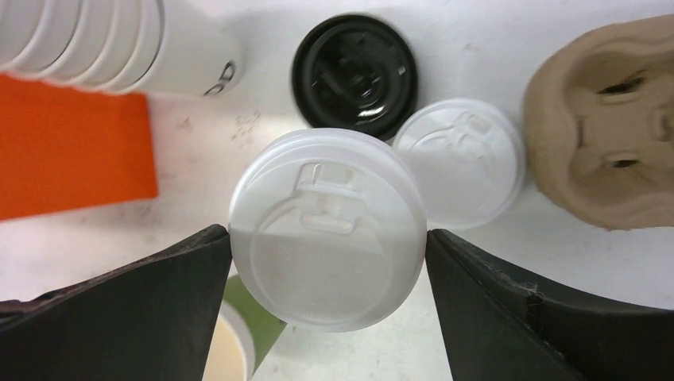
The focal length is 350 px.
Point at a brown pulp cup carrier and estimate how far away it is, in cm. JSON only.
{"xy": [600, 91], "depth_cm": 21.0}
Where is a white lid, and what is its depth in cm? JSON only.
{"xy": [328, 218], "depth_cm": 13.0}
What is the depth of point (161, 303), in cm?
8.8
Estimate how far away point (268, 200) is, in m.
0.132
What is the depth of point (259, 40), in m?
0.312
